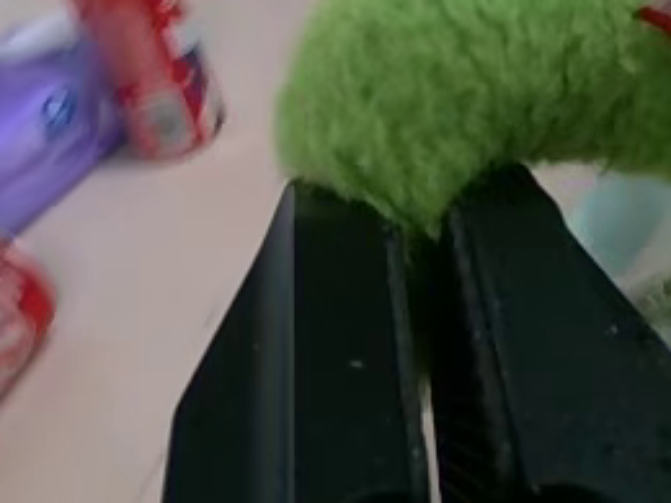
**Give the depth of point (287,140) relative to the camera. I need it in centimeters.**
I'd estimate 8.5 centimeters.

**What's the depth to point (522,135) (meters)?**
Estimated at 0.084 meters.

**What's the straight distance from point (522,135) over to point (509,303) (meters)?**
0.020 meters

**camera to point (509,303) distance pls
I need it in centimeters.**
About 7.0 centimeters from the camera.

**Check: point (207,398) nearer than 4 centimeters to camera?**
Nope

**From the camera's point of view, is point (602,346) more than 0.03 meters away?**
Yep

